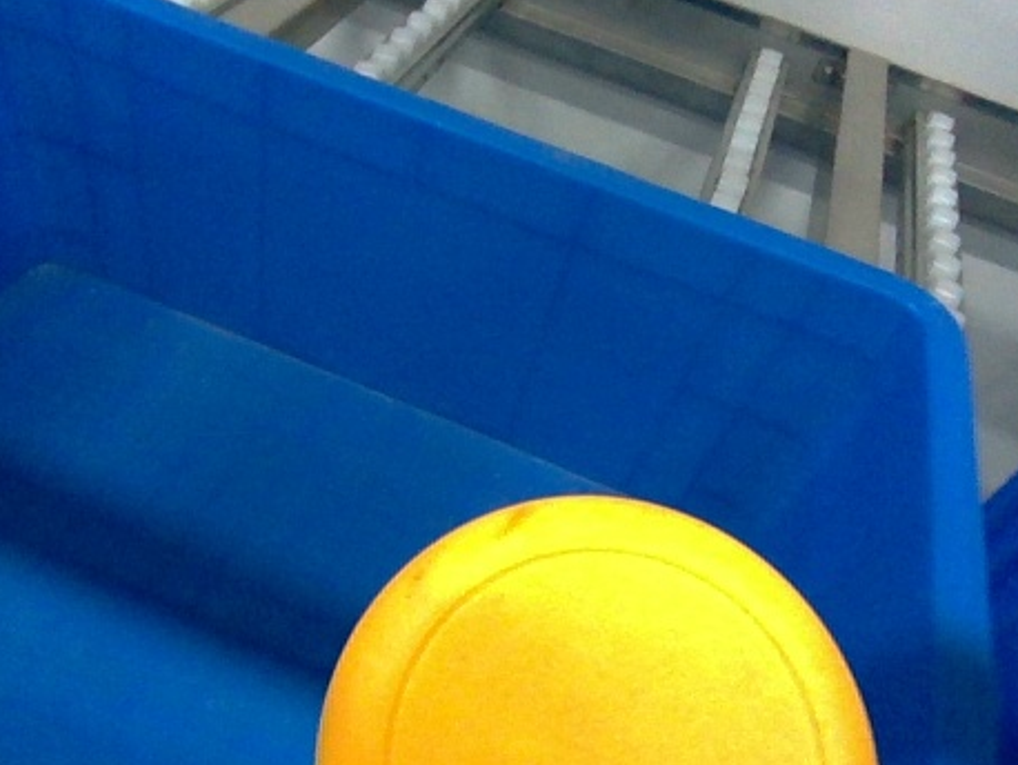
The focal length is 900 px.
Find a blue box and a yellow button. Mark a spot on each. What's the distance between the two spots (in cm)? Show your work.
Blue box: at (405, 145), depth ≈ 34.3 cm
Yellow button: at (601, 748), depth ≈ 6.3 cm
Difference in the image plane ≈ 15.2 cm
Depth difference = 34.3 - 6.3 = 28.0 cm
Straight-line distance = √(difference in the image plane² + depth difference²) = √(15.2² + 28.0²) = 31.9 cm
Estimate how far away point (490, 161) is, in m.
0.34
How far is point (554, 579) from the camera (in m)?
0.07
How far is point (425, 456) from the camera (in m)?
0.43
